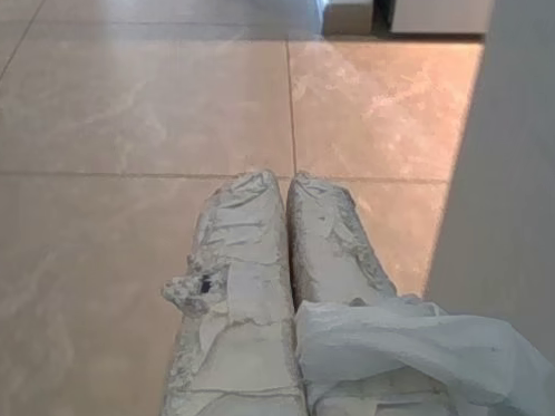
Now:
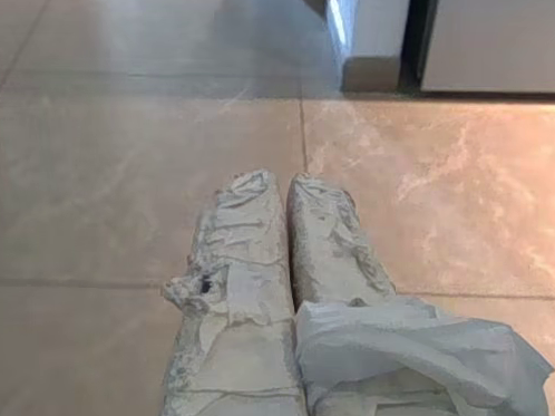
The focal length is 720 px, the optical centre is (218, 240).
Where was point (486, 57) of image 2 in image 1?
[446, 2]
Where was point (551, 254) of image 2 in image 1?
hidden
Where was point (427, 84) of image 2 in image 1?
[396, 27]
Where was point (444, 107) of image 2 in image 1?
[410, 46]
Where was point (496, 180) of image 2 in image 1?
[452, 100]
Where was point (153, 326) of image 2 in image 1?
[163, 203]
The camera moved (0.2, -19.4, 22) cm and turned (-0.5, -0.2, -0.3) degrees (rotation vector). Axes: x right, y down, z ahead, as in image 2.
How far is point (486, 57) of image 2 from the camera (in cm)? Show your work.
Match in image 1: (446, 2)
Lens distortion: small
Corrected for the turn = (446, 2) rotated by (0.5, 0.2, 0.3) degrees = (451, -4)
Shift in y = -4 − 57 = -61 px
Pixels from centre = -4 − 240 = -244 px
Depth = (focal length × move down − pixels from centre × move ahead) / shift = (720 × (-19.4) − (-244) × 22) / (-61) = (-13968 − (-5368)) / (-61) = -8600 / (-61) = 141.0 cm
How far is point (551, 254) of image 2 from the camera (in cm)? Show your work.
Match in image 1: hidden, so can't triangulate
Depth ≈ 112.1 cm
